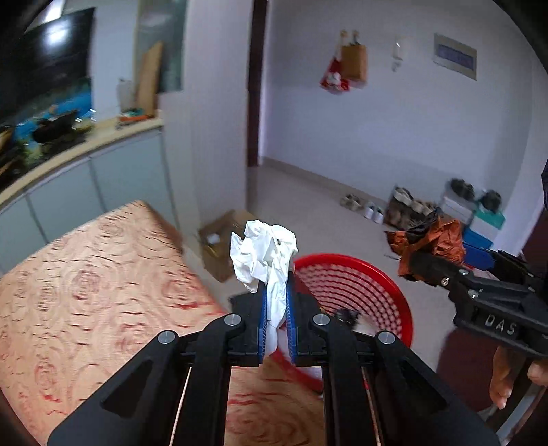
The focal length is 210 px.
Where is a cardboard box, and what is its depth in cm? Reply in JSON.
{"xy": [215, 254], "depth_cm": 94.0}
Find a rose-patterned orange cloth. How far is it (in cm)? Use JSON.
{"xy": [120, 299], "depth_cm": 20.8}
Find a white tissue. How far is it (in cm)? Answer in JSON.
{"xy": [263, 256], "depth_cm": 11.9}
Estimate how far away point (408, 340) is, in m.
0.20
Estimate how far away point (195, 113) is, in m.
0.69
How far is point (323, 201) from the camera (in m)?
1.79
